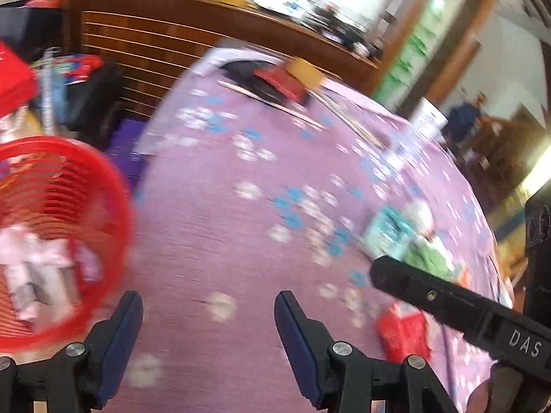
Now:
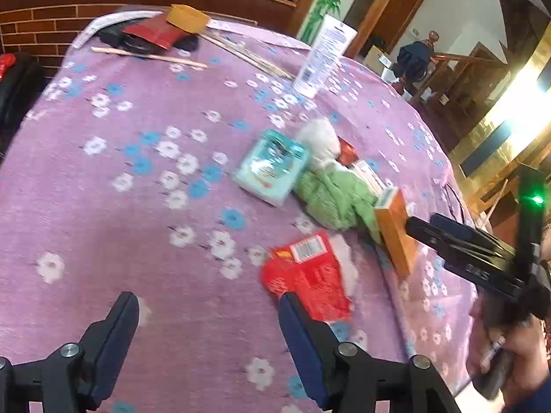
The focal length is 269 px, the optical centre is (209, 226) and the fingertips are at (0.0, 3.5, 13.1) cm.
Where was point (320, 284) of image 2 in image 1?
[410, 336]
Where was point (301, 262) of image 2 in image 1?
[402, 318]
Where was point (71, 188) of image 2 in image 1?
[235, 230]
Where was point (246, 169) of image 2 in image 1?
[371, 238]
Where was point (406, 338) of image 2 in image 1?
[453, 382]
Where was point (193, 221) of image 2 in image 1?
[334, 277]
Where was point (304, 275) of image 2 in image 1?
[402, 328]
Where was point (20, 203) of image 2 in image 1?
[185, 236]
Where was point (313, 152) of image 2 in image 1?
[414, 229]
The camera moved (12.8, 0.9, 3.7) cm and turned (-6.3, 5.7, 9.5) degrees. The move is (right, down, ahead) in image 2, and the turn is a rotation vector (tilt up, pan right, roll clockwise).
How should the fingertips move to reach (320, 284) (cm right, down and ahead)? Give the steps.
Same point in image 1: (410, 336)
Lens distortion: too large to triangulate
Estimated depth: about 22.8 cm
Right of the camera: about 10.2 cm
Down from the camera: about 5.4 cm
From the fingertips = (right, down, depth) - fingertips = (10.2, 5.4, 22.8) - (0.0, 3.5, 13.1) = (10.2, 1.9, 9.7) cm
Between the fingers? no
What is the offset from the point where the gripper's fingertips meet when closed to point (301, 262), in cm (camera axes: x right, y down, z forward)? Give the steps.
Same point in image 1: (402, 318)
Lens distortion: too large to triangulate
Estimated depth: about 23.7 cm
Right of the camera: about 8.5 cm
Down from the camera: about 3.4 cm
From the fingertips = (right, down, depth) - fingertips = (8.5, 3.4, 23.7) - (0.0, 3.5, 13.1) = (8.5, -0.1, 10.6) cm
Between the fingers? no
